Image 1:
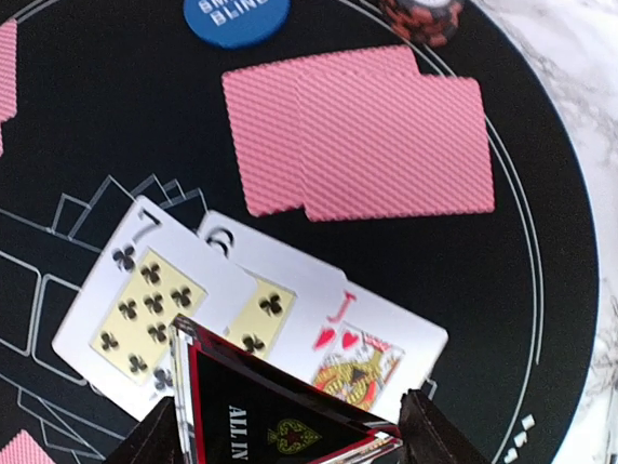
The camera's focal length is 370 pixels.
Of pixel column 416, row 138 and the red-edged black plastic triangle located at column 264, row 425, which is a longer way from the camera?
pixel column 416, row 138
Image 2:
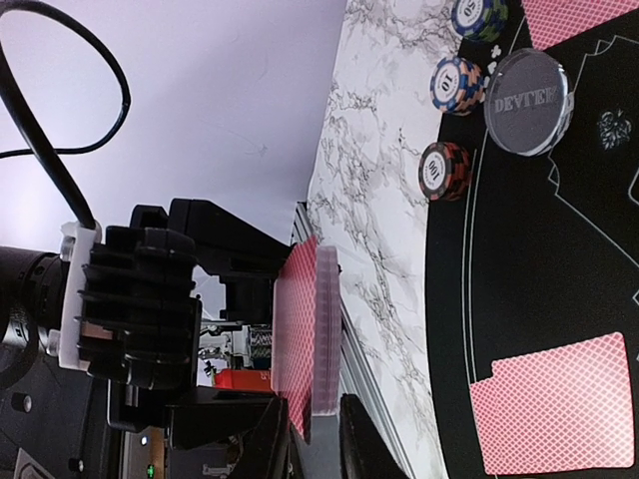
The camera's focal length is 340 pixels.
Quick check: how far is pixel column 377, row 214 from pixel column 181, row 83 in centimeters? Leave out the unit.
39.2
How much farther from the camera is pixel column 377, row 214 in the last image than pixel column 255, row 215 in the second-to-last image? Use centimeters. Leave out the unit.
19.3
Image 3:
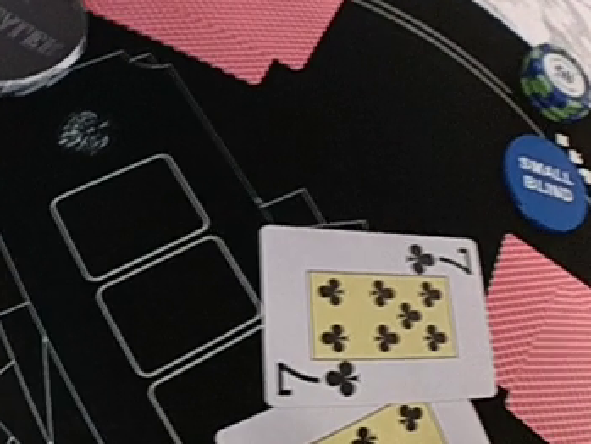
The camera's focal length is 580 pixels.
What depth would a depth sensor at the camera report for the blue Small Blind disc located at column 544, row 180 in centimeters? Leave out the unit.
25.1
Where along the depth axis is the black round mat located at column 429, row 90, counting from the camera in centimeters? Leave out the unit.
25.7
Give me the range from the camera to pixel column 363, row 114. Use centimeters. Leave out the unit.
23.9
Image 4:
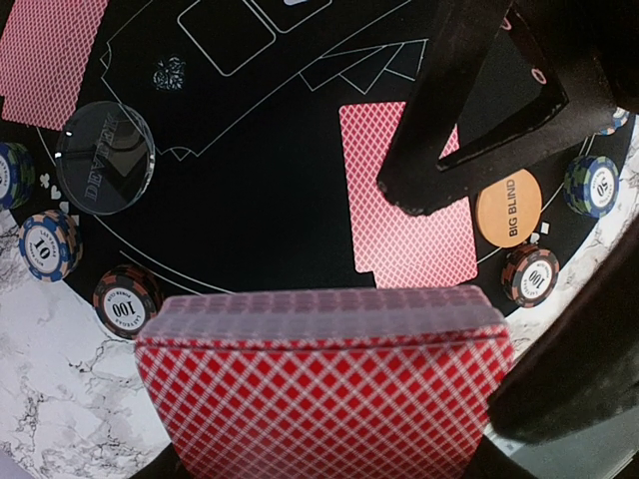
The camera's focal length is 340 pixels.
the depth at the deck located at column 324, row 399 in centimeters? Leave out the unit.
4.9
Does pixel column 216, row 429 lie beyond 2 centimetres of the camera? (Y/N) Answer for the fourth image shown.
Y
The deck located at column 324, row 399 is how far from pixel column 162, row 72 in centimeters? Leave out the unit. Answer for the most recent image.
16.7
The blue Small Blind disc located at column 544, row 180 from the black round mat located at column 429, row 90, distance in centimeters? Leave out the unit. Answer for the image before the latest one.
6.7
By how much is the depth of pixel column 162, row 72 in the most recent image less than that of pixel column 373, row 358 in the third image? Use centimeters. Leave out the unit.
5.5
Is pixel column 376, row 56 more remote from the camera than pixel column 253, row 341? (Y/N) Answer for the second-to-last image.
Y
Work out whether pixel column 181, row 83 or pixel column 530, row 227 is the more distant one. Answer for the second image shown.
pixel column 181, row 83
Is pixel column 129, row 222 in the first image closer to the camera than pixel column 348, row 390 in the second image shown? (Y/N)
Y
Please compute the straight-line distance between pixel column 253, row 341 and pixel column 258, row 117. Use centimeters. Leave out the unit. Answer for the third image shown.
8.7
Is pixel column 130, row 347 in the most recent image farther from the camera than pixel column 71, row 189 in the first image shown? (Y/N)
Y
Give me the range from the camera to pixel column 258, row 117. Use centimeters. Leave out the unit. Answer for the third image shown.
22.3
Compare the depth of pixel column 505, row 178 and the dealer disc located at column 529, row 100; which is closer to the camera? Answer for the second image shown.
dealer disc located at column 529, row 100
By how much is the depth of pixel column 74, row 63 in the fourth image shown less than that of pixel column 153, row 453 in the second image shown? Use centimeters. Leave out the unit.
431.8
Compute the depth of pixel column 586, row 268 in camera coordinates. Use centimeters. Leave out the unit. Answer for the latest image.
20.5
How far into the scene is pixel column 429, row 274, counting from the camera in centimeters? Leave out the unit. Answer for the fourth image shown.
18.7
